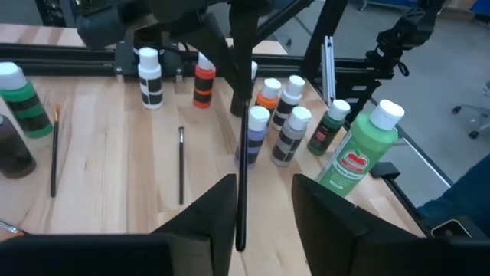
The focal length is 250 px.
If the gripper moves 21cm in the direction it points, is it still short of the green bottle at x=368, y=141, or not? -> no
Tell me whether the jaws would still fall short of the thin dark-handled paint brush at x=57, y=106 once pushed 23cm along their axis. -> yes
Work out how far left or right the thin dark-handled paint brush at x=57, y=106 is from the claw. Measure in centimeters. -> left by 31cm
